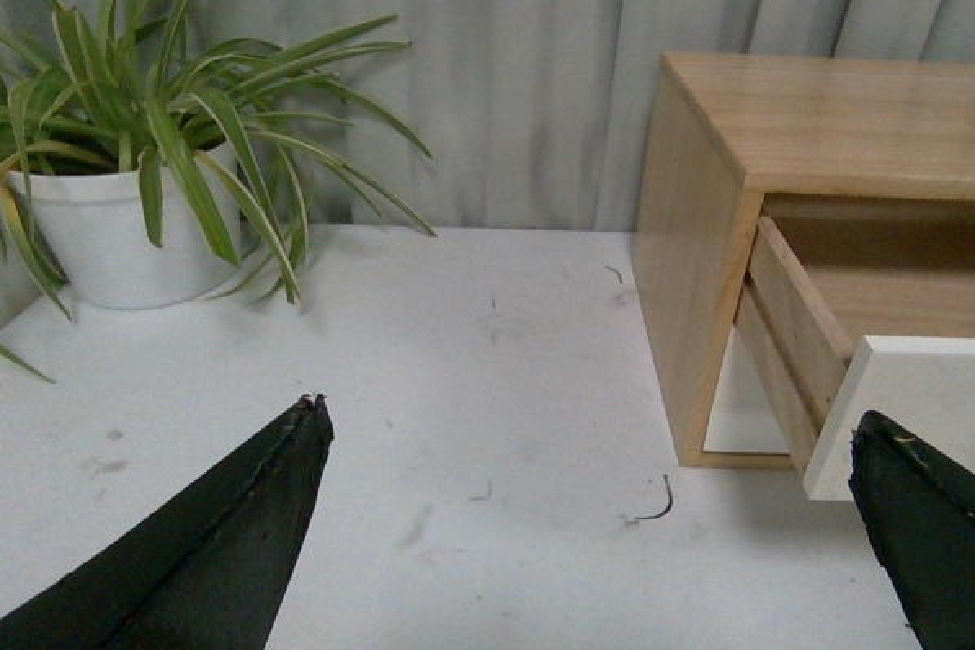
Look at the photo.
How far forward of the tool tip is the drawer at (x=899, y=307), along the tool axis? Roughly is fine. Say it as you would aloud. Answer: twenty-three centimetres
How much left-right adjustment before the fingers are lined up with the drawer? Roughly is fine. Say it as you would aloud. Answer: right: twenty-one centimetres
